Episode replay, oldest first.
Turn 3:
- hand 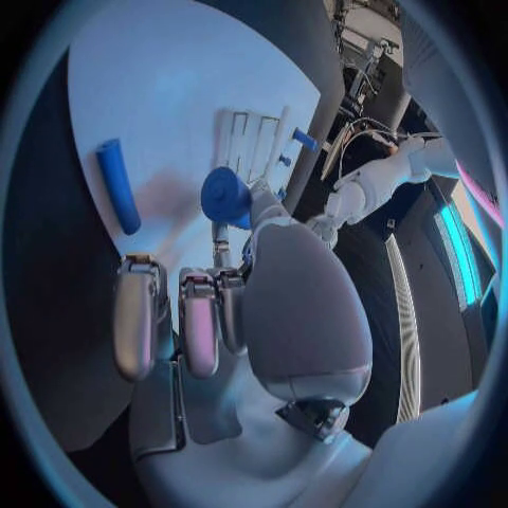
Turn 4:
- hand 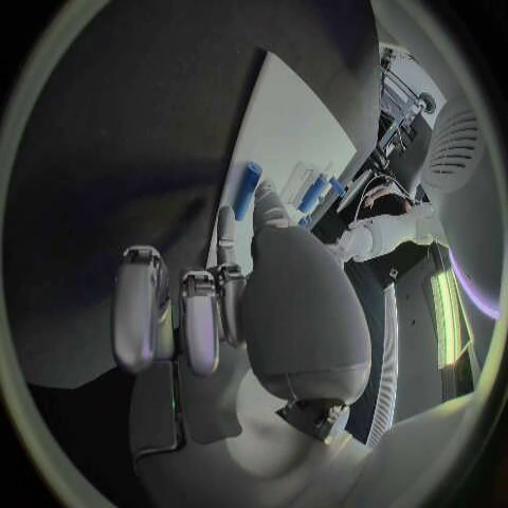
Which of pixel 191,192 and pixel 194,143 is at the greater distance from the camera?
Checking pixel 191,192 against pixel 194,143, the farther from the camera turns out to be pixel 191,192.
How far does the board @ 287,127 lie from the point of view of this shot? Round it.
The range from the camera to the board @ 287,127 is 11 centimetres.
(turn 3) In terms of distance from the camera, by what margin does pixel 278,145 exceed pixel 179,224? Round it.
Relative to the camera, pixel 278,145 is deeper than pixel 179,224 by 7 centimetres.
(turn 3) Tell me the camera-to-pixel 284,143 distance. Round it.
In camera coordinates, pixel 284,143 has a depth of 22 centimetres.
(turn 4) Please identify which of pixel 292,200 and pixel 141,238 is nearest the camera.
Between pixel 292,200 and pixel 141,238, the one that comes first in depth is pixel 141,238.
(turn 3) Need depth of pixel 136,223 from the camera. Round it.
Pixel 136,223 is at a depth of 8 centimetres.
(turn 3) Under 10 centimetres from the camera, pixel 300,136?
no
